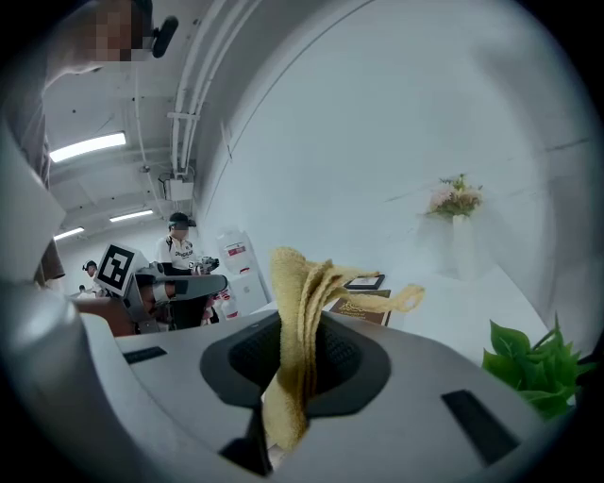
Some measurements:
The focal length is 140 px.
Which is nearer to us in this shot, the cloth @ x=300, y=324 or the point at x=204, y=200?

cloth @ x=300, y=324

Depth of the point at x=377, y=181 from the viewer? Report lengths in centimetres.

51.5

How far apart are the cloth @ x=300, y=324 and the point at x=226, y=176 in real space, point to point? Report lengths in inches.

77.8

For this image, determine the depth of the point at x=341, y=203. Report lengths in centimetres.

65.4

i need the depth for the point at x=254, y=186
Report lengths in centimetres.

118.3

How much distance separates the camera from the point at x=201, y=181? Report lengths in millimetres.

2625

